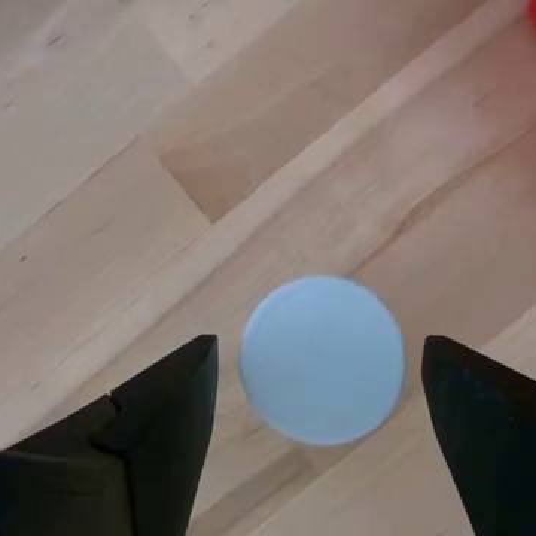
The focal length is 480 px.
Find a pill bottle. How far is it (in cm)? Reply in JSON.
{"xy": [320, 359], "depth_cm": 9.8}
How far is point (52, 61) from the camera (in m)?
0.187
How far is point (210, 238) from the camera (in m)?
0.174
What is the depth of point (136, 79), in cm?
18.3
